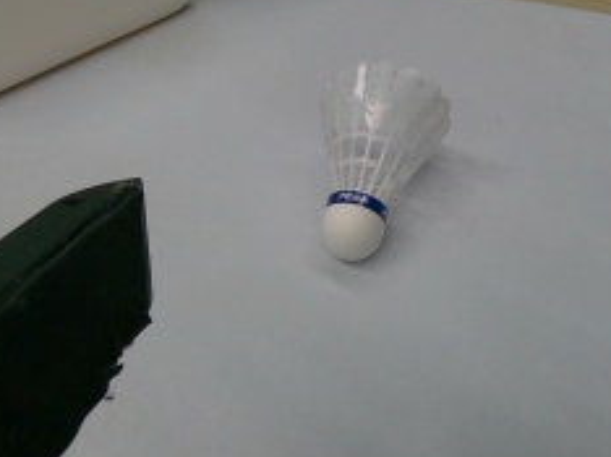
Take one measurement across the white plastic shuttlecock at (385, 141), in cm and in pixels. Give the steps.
Physical size ~ 7.0 cm
Opposite edges: (385, 63), (385, 228)
Apparent size = 228 - 63 = 165 px
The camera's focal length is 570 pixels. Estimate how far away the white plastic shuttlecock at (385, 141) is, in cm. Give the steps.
Depth = focal length * physical size / apparent size = 570 * 7.0 / 165 = 24.2 cm
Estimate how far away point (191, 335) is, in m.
0.21
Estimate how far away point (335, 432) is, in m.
0.17
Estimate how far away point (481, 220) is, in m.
0.24
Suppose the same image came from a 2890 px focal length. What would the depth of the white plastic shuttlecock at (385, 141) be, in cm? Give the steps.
Depth = focal length * physical size / apparent size = 2890 * 7.0 / 165 = 122.6 cm
